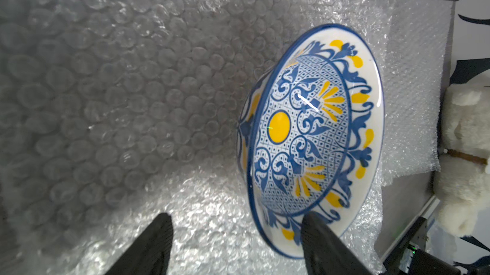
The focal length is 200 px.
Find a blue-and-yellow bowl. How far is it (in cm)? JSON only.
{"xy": [311, 136], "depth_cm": 15.6}
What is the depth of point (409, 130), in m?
0.323
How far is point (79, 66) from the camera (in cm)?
8.9
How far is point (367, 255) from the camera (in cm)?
27.4
